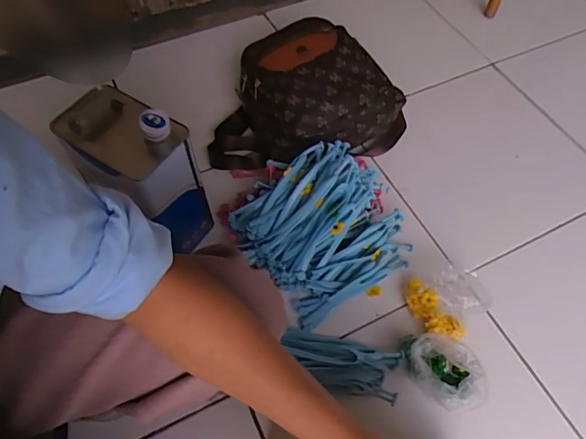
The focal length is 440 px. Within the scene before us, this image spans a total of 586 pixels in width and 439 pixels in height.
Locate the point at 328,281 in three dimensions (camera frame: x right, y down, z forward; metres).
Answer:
(0.056, 0.099, 0.695)

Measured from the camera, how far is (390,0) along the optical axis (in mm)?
1076

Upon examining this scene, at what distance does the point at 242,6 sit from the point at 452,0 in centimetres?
61.4

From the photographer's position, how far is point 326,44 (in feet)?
2.50

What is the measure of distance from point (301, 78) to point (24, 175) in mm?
578

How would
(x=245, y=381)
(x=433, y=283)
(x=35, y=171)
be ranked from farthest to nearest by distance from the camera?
(x=433, y=283) > (x=245, y=381) > (x=35, y=171)

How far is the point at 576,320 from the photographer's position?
0.77m

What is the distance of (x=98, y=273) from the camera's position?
0.27 m

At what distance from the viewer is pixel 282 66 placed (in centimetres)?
75.8

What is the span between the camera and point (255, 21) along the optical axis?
100.4cm

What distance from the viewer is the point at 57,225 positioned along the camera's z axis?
0.789ft

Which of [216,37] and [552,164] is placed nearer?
[552,164]

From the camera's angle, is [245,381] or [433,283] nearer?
[245,381]

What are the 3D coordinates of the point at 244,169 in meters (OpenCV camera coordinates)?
(-0.089, -0.092, 0.806)

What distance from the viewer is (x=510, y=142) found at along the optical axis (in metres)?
0.86

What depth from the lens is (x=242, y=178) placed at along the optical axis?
2.656 feet

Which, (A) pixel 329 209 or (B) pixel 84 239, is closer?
(B) pixel 84 239

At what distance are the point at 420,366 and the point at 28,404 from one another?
46.3 centimetres

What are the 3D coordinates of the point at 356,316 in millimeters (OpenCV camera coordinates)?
(100, 155, 696)

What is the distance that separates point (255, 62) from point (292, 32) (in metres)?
0.13

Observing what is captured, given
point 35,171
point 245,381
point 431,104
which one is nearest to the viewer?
point 35,171

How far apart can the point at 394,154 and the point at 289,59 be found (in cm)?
26.5

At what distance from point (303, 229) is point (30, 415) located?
40.2 cm
